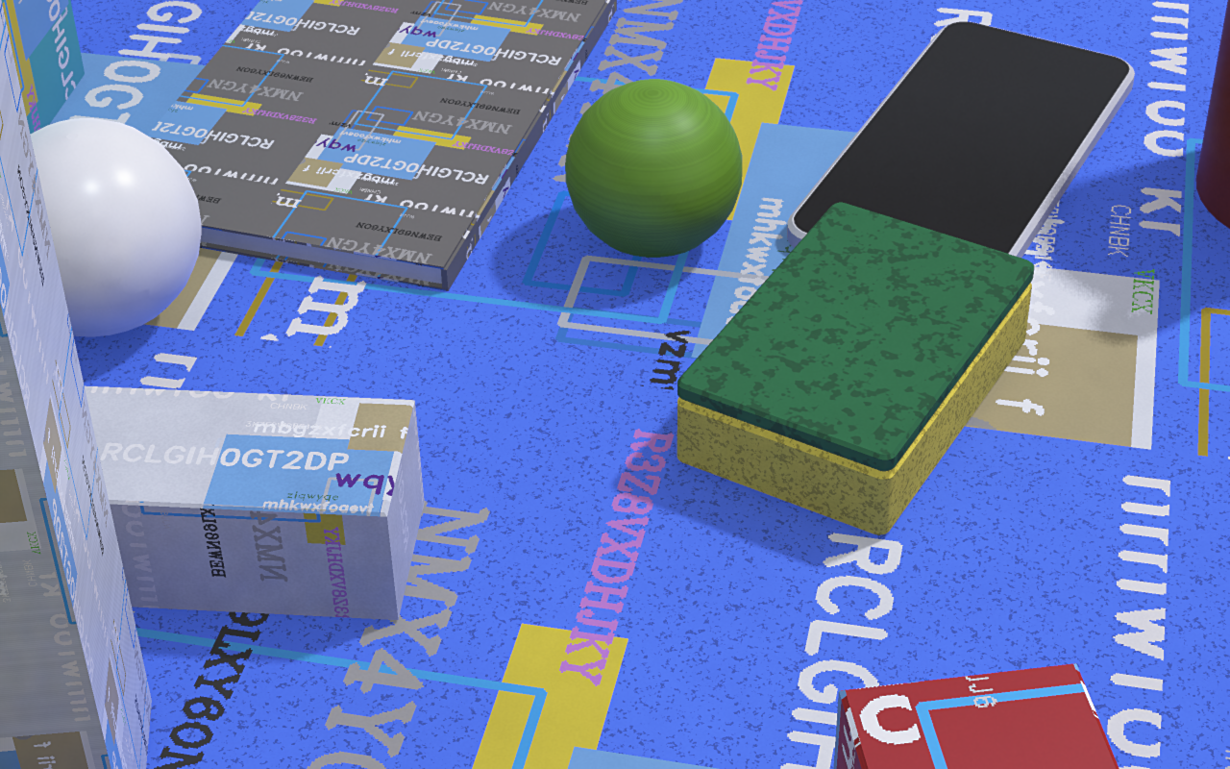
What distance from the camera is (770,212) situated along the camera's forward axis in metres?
0.75

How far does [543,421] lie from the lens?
26.36 inches

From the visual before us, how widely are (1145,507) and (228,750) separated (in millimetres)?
263

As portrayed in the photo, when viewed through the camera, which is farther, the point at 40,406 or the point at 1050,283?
the point at 1050,283

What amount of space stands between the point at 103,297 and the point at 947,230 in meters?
0.27

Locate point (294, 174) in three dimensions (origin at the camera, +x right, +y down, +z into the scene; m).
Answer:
(-0.107, -0.070, 0.755)

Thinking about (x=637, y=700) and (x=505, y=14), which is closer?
(x=637, y=700)

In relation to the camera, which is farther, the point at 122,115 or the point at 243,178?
the point at 122,115

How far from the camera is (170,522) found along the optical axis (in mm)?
590

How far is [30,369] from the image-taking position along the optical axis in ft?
1.49

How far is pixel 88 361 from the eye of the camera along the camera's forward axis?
69.5cm

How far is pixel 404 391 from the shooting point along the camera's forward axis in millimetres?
681

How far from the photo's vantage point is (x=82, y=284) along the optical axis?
0.67 metres

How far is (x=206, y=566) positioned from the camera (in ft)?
1.97

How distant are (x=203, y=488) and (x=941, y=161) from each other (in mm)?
292

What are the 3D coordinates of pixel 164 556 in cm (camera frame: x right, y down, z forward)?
(-11.9, 4.5, 59.8)

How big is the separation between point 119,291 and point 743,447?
0.629ft
